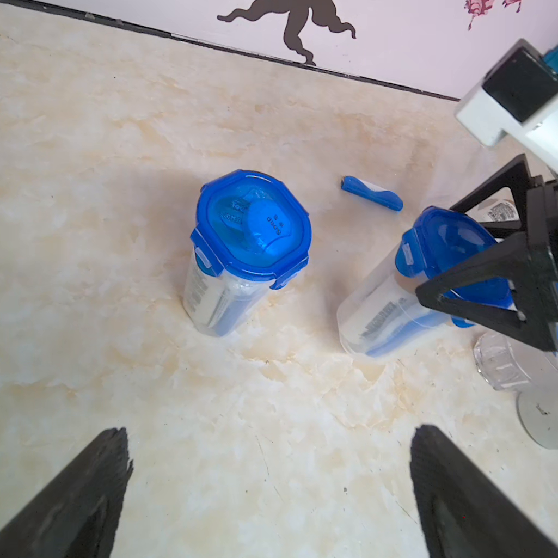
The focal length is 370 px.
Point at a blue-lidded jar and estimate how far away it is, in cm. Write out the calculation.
Location: (252, 234)
Endpoints: (194, 247), (305, 265)
Apparent size = √((305 − 194)² + (265 − 247)²) = 112 px
True size ≈ 7.7 cm
Distance = focal length × true size ÷ apparent size = 370 × 7.7 ÷ 112 = 25.4 cm
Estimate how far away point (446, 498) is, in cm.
7.9
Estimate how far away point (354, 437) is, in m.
0.354
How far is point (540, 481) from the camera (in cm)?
39.4
